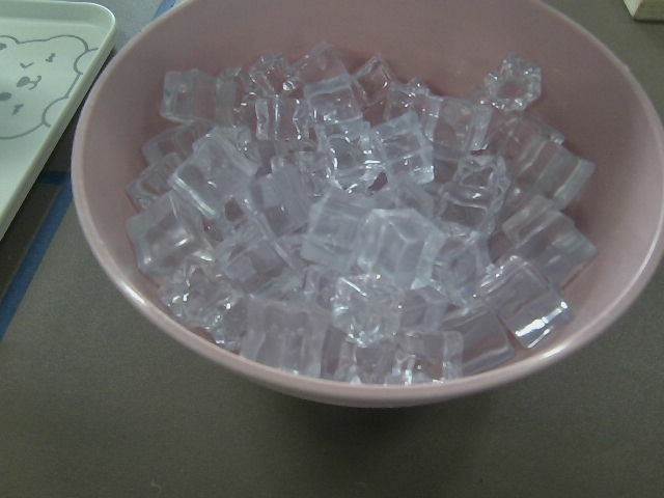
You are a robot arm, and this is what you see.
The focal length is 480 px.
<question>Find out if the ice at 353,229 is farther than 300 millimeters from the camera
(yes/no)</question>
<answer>no</answer>
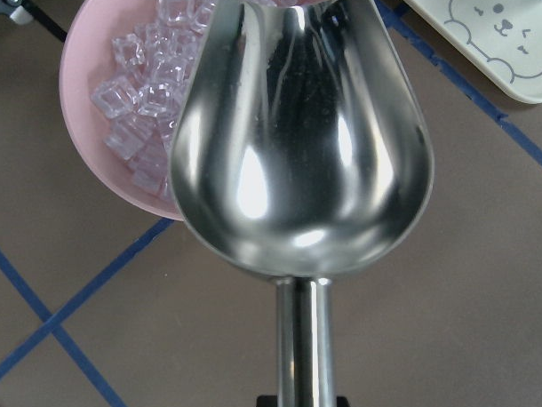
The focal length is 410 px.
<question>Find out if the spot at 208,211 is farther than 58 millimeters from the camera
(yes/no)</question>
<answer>yes</answer>
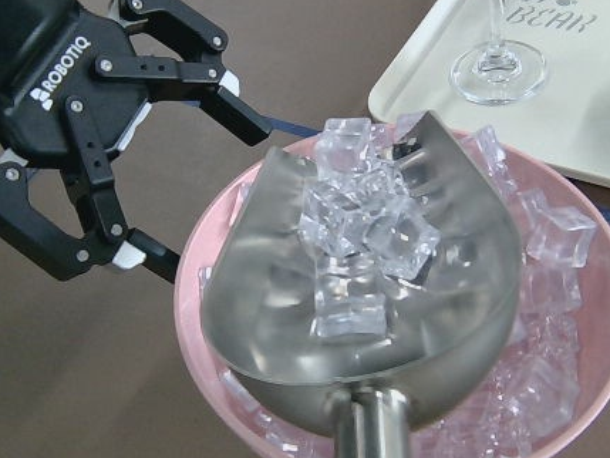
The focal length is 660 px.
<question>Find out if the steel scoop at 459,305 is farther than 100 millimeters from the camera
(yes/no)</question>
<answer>yes</answer>
